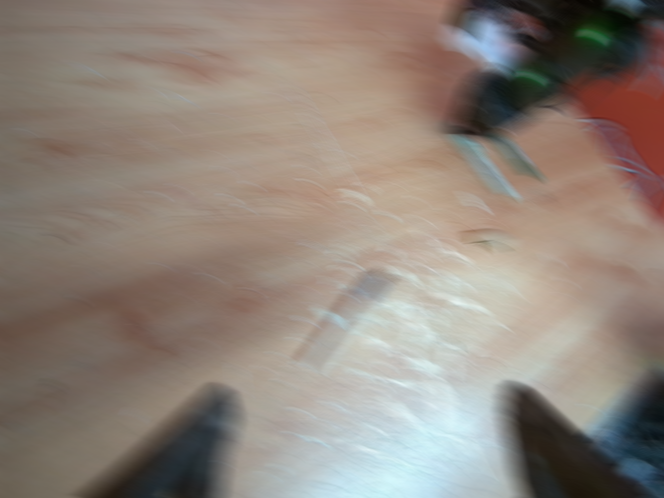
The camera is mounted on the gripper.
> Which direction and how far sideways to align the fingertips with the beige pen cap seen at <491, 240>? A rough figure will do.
right 0.17 m
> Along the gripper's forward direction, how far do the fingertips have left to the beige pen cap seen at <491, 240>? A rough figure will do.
approximately 0.27 m
